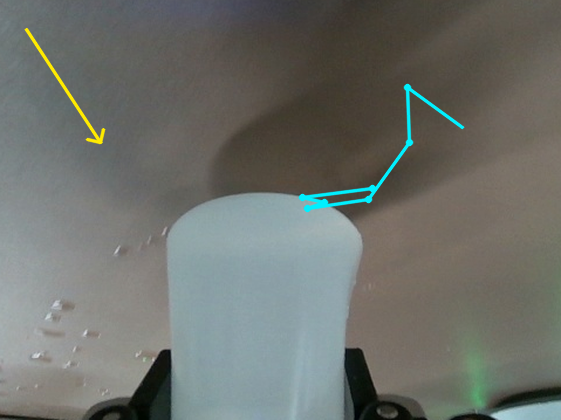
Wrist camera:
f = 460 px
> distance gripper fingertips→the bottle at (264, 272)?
2.1 in
